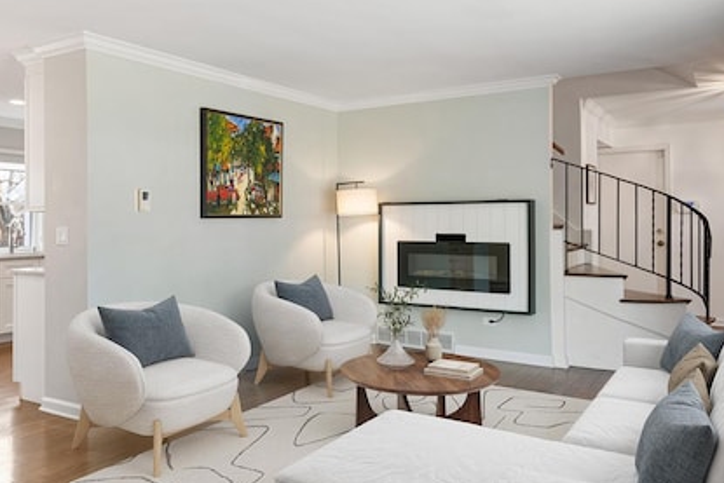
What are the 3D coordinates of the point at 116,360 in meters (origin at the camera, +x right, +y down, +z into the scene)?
(-1.22, 0.59, 3.10)

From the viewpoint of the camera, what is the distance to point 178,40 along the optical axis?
4044 mm

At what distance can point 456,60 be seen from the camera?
15.6 ft

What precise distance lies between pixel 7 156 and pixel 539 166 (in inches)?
230

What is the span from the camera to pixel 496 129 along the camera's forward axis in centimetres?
562

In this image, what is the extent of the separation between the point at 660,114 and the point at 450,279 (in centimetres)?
340

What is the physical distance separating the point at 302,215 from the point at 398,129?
1.23m

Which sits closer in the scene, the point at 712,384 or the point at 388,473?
the point at 388,473

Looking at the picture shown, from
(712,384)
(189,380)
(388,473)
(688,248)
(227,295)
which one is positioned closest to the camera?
(388,473)

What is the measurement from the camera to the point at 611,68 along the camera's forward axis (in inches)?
202

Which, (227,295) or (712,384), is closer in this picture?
(712,384)

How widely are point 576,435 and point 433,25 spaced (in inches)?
97.4

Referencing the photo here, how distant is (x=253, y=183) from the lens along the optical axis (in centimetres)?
529

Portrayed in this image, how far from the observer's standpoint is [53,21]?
358cm

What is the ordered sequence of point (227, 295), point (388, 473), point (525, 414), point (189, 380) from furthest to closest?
1. point (227, 295)
2. point (525, 414)
3. point (189, 380)
4. point (388, 473)

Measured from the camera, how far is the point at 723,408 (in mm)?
1978

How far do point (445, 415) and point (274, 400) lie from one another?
1236mm

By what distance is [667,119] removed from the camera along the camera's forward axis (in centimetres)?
764

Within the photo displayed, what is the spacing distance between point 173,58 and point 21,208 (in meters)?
3.96

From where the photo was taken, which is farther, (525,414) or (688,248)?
(688,248)

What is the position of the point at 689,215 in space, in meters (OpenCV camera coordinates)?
(3.81, -0.31, 7.70)

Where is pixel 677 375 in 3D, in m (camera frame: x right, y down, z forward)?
(1.38, 0.59, 2.91)

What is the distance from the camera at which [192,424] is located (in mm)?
3305
